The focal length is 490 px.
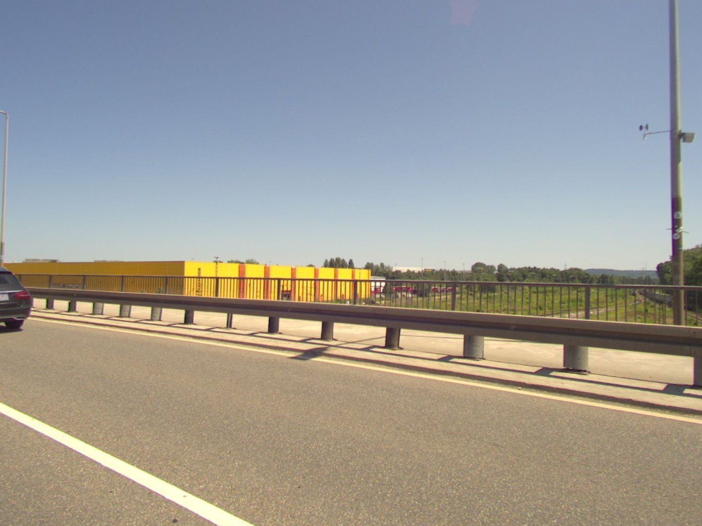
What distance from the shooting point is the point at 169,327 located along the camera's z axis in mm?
10223

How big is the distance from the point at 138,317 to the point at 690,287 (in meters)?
11.7

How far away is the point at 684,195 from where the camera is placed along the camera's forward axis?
807cm

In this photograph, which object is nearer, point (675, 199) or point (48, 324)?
point (675, 199)

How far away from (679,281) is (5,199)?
85.6 feet

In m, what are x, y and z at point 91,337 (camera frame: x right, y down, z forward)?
(-5.16, 1.45, 9.55)

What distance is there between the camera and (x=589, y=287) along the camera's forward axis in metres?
8.57

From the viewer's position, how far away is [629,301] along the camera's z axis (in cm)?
827

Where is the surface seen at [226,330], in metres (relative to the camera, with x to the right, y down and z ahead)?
(-2.47, 1.29, 9.62)

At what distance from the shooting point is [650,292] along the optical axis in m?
8.03

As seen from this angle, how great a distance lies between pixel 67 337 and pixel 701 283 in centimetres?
1098

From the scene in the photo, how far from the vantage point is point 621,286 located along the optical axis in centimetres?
828

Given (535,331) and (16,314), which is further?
(16,314)

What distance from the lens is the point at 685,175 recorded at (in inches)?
319

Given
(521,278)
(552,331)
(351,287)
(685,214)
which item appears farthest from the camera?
(351,287)

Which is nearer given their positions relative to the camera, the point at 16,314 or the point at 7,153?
the point at 16,314

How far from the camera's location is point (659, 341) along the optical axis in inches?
211

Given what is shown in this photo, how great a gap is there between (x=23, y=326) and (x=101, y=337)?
90.4 inches

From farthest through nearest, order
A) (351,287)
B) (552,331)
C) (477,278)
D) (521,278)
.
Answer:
(351,287) > (477,278) > (521,278) > (552,331)

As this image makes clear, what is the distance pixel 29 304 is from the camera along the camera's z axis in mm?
9978

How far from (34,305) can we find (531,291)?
998 centimetres

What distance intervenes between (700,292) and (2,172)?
26628 millimetres

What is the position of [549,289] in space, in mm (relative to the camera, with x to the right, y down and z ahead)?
(3596, 467, 9088)
